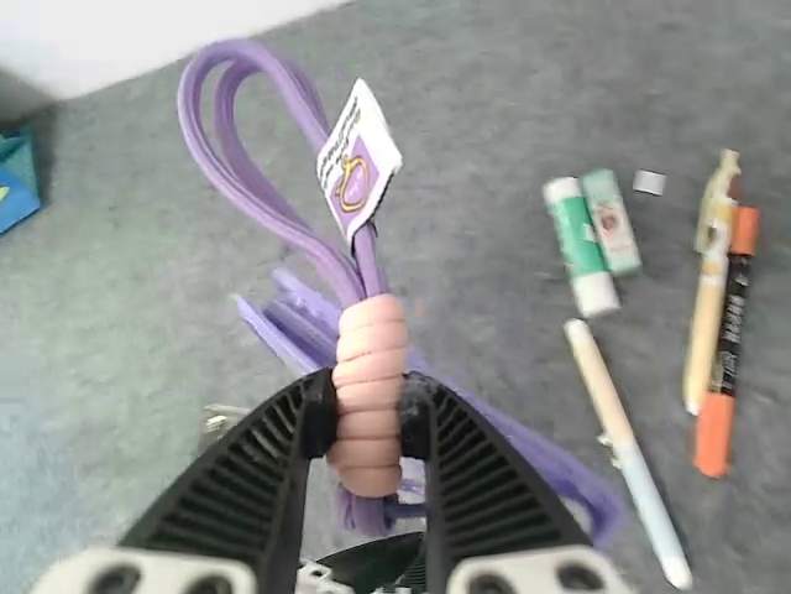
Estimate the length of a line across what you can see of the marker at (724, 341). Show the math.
True size: about 13.3 cm
Edges: (708, 475), (742, 207)
Apparent size = sqrt((742 - 708)^2 + (475 - 207)^2) = 270 px
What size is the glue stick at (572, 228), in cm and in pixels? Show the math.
True size: about 7.7 cm
Edges: (557, 180), (601, 314)
Apparent size = sqrt((601 - 557)^2 + (314 - 180)^2) = 141 px
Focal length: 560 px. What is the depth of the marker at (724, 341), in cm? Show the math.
Depth = focal length * true size / apparent size = 560 * 13.3 / 270 = 27.6 cm
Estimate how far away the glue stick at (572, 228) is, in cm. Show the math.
Depth = focal length * true size / apparent size = 560 * 7.7 / 141 = 30.6 cm
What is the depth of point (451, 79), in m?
0.371
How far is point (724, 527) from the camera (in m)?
0.273
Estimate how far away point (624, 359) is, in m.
0.305
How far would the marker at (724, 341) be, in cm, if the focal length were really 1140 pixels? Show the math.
Depth = focal length * true size / apparent size = 1140 * 13.3 / 270 = 56.2 cm
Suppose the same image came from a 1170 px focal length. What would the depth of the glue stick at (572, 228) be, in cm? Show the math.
Depth = focal length * true size / apparent size = 1170 * 7.7 / 141 = 63.9 cm
